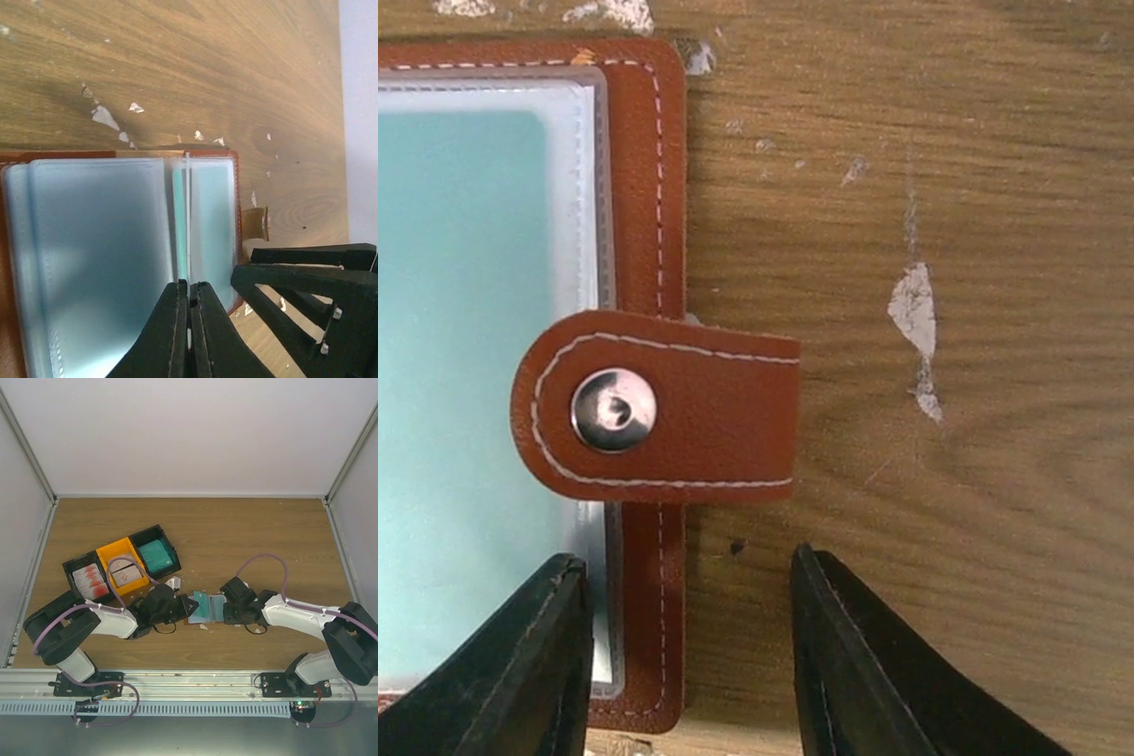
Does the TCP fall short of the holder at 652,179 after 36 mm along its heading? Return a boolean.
False

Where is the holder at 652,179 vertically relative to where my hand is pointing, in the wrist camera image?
Go 57 mm up.

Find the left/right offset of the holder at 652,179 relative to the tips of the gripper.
Maybe 6 mm to the left.

